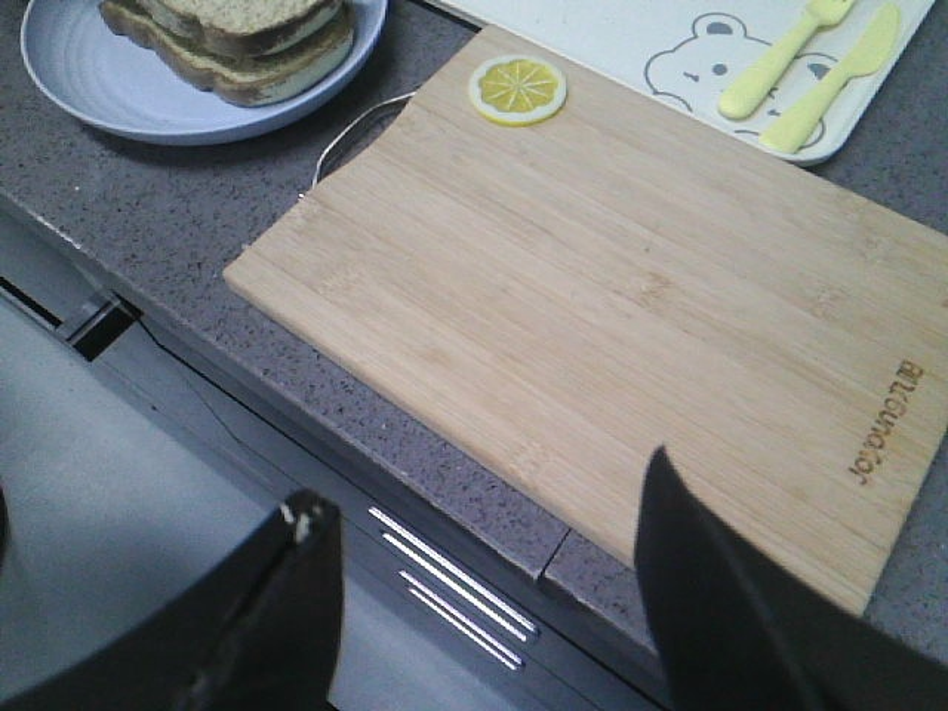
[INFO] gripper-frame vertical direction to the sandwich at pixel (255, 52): Up
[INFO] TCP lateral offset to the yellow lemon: Right: 24 mm
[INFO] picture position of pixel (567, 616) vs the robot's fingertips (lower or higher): Lower
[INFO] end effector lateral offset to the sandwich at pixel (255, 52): Left: 131 mm
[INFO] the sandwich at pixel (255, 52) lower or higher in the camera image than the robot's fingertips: Higher
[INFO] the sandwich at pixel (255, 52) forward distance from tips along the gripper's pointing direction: 361 mm
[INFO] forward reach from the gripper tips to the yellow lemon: 360 mm
